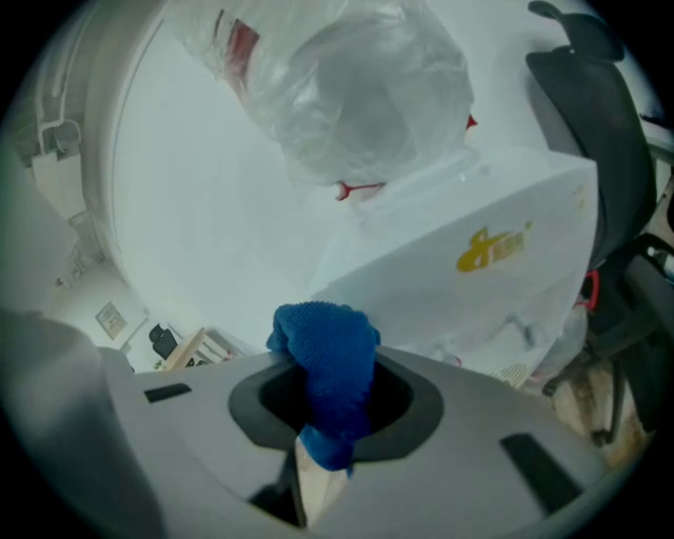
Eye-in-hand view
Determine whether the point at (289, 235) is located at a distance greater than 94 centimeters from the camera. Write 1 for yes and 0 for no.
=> 0
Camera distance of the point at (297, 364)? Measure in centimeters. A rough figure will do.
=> 7
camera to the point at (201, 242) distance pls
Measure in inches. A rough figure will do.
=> 20
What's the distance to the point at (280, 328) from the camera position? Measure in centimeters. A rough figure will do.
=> 8
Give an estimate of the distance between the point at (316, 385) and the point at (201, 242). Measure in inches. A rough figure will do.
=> 28
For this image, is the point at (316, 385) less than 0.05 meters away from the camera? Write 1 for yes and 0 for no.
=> 0
